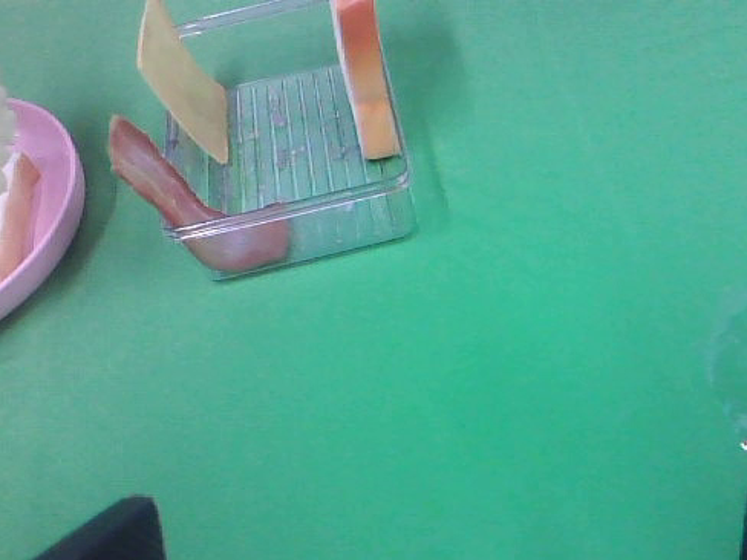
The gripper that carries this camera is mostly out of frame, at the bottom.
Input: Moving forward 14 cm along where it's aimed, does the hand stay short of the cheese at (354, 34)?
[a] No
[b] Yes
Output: b
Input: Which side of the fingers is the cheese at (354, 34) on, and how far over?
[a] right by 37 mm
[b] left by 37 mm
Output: b
